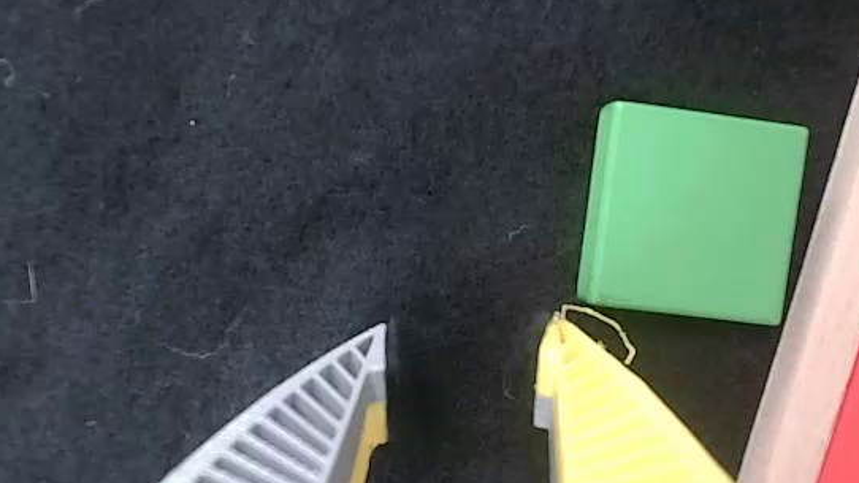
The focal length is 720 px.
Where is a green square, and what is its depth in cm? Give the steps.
Position in the image: (693, 209)
Edges: (591, 200), (795, 228)
Apparent size = sqrt((795 - 591)^2 + (228 - 200)^2) = 206 px
Real size ≈ 3.5 cm
Depth = focal length * real size / apparent size = 720 * 3.5 / 206 = 12.2 cm
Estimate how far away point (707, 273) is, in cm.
12.3
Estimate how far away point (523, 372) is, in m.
0.13
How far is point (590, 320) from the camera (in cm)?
13.0
